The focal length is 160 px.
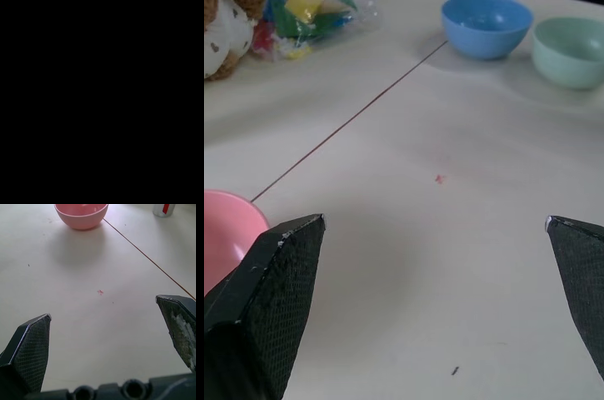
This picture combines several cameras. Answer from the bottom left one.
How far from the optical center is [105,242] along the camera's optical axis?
354mm

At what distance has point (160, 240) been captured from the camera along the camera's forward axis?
36.2cm

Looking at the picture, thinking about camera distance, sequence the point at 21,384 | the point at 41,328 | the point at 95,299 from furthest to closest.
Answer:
1. the point at 95,299
2. the point at 41,328
3. the point at 21,384

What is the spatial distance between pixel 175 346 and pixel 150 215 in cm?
40.3

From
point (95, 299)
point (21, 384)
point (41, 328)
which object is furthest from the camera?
point (95, 299)

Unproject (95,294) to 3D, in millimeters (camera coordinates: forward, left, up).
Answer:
(286, 5, 13)

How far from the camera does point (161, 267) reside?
0.324 metres

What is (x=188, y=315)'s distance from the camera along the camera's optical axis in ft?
0.231

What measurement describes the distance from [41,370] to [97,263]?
27.5 centimetres

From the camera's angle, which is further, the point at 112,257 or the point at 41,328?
the point at 112,257

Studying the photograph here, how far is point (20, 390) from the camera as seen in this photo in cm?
6.3

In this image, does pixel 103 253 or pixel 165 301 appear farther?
pixel 103 253

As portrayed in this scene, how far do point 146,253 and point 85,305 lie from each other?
17.3cm

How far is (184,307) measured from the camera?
0.074 m

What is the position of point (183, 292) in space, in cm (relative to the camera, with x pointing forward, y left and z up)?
(29.4, -15.3, 1.6)

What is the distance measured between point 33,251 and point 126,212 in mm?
247

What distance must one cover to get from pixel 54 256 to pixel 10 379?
1.039 ft

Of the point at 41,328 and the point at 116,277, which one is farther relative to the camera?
the point at 116,277

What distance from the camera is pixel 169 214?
0.394 m

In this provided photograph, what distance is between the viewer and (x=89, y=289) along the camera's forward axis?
292 millimetres

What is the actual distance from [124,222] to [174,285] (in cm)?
19.8

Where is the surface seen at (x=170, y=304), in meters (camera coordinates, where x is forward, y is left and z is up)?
(0.086, -0.038, -0.001)

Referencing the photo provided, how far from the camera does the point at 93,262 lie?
1.074 feet
